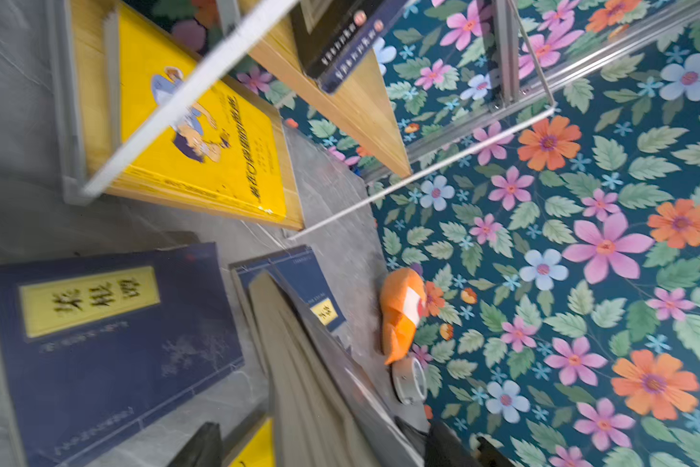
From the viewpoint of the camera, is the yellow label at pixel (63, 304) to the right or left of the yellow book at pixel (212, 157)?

left

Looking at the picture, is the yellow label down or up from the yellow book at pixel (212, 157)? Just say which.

down

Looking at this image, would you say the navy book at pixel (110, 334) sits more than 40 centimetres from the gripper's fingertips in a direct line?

nope

